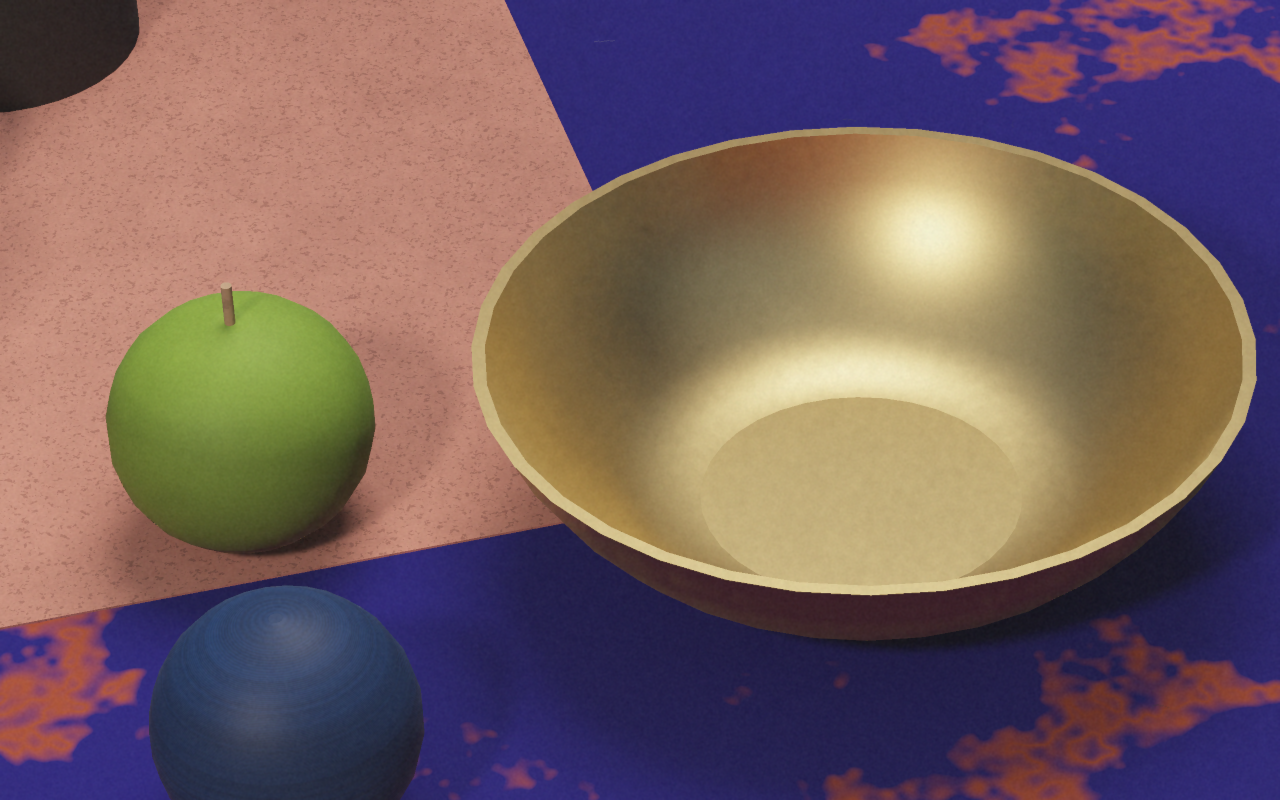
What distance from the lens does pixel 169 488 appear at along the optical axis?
0.884 m

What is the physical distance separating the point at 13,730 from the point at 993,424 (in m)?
0.239

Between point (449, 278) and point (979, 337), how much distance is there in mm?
137

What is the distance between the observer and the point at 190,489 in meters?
0.882

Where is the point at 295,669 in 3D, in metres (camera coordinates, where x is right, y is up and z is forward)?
(-0.069, -0.054, 0.800)

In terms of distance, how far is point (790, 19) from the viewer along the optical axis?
1091 mm

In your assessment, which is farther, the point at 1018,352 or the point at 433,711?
the point at 1018,352

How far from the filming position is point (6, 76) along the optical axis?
3.469 feet

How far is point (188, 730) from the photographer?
803 mm

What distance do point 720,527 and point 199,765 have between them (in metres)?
0.158

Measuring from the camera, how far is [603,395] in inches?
36.59

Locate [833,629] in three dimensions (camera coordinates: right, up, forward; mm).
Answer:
(41, -48, 842)

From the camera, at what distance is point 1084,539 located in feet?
2.929

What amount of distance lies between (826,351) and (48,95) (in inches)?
9.46

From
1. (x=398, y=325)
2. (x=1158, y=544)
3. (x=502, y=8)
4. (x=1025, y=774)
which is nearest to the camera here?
(x=1025, y=774)

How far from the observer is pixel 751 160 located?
3.141 ft

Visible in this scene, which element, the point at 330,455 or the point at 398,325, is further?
the point at 398,325
